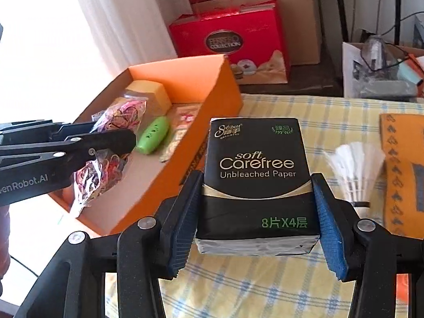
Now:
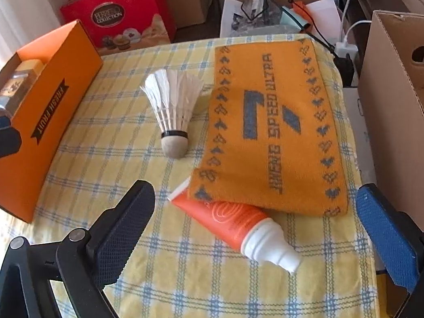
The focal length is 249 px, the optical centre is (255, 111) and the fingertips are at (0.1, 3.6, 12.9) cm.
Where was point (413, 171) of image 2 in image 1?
out of view
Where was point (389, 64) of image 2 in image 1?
out of view
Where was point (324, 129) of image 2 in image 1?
out of view
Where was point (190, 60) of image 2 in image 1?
[349, 120]
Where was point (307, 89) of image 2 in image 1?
out of view
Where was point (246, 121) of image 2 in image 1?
[418, 195]
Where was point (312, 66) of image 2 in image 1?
out of view
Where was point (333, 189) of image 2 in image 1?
out of view
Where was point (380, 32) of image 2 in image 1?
out of view
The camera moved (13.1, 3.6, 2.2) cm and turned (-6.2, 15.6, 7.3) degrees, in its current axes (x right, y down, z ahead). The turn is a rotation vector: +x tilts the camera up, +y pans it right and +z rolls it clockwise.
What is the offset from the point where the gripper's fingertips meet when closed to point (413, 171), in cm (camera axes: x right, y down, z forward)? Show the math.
Same point in image 1: out of view, so can't triangulate
Depth ≈ 17.9 cm
Right of the camera ≈ 13.6 cm
Down from the camera ≈ 5.1 cm
Offset = (right, down, depth) − fingertips = (13.6, 5.1, 17.9) − (0.1, 3.6, 12.9) = (13.5, 1.5, 5.0) cm
If I closed now, would that point be between the fingertips? no
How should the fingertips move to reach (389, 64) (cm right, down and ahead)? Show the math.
Same point in image 1: out of view, so can't triangulate
Depth ≈ 23.5 cm
Right of the camera ≈ 14.3 cm
Down from the camera ≈ -5.0 cm
Offset = (right, down, depth) − fingertips = (14.3, -5.0, 23.5) − (0.1, 3.6, 12.9) = (14.2, -8.6, 10.6) cm
If I closed now, would that point be between the fingertips? no
